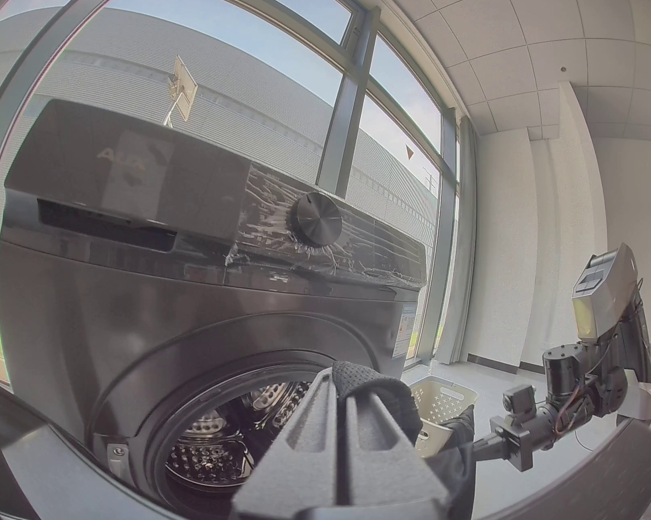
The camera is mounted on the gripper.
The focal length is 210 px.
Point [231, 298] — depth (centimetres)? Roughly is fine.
18

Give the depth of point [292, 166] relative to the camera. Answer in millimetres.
993

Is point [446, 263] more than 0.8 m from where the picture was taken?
yes

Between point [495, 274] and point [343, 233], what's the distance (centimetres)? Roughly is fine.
245

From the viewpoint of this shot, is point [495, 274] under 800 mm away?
no

